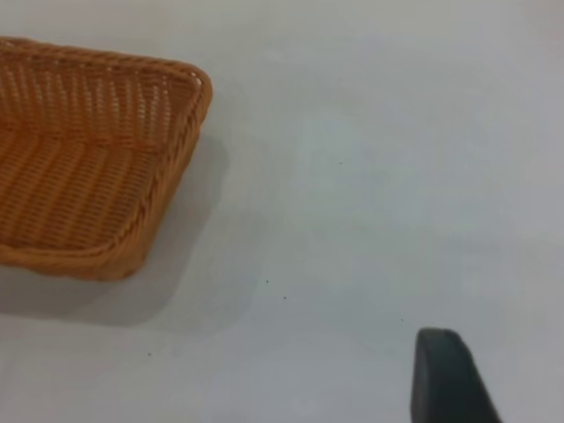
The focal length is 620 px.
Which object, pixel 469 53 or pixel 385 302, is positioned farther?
pixel 469 53

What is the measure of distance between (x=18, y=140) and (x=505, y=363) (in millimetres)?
450

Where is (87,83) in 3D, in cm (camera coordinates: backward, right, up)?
(-53.3, -16.6, 11.0)

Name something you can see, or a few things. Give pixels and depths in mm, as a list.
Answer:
- basket [180, 163]: 456 mm

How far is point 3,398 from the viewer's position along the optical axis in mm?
439

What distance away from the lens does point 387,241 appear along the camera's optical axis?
1.657 feet

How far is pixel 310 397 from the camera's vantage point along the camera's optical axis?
432mm

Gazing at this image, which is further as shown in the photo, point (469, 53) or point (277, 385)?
point (469, 53)

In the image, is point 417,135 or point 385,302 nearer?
point 385,302

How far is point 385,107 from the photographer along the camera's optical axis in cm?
59.2

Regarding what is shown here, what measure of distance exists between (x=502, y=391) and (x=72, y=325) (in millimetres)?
315

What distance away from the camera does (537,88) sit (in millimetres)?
600

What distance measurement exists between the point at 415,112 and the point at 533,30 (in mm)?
175

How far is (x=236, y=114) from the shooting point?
593mm

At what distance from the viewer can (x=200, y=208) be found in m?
0.531

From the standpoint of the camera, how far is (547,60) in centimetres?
62.1

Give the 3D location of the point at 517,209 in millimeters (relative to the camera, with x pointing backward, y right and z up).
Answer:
(-519, 195, 2)

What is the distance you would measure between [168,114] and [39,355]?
0.217 m
